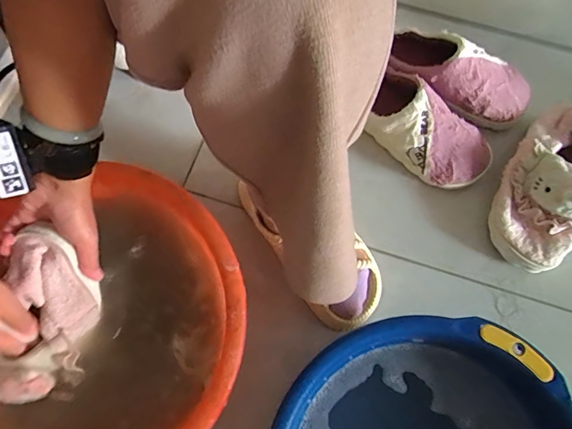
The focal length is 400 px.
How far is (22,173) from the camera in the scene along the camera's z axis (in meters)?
0.39

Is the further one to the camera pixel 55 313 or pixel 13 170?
pixel 55 313

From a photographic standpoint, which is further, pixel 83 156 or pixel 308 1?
pixel 83 156

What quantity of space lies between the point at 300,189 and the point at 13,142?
27.3 cm

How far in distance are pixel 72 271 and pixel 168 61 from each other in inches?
12.62

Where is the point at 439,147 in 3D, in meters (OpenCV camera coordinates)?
(0.215, -0.093, 0.562)

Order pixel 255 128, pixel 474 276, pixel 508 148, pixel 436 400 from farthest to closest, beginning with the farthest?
pixel 508 148
pixel 474 276
pixel 436 400
pixel 255 128

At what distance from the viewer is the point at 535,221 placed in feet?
1.82

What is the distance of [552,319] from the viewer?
55.2cm

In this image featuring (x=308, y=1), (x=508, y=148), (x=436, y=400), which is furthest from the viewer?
(x=508, y=148)

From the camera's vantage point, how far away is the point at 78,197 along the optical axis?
0.44 m

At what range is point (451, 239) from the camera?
59.9 centimetres

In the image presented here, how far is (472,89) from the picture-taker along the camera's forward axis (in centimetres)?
59.2

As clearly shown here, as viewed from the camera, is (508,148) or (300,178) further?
(508,148)

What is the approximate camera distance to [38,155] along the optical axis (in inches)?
15.40

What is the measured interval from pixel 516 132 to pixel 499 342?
0.37 metres

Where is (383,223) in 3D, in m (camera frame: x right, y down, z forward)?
(0.149, 0.014, 0.611)

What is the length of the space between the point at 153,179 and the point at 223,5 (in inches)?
13.75

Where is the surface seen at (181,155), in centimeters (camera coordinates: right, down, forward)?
(-16.9, -9.5, 66.7)

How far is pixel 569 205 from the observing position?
513mm

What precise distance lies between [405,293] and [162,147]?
447 millimetres

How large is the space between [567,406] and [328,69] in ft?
1.42

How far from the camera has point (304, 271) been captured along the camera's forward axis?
333 mm
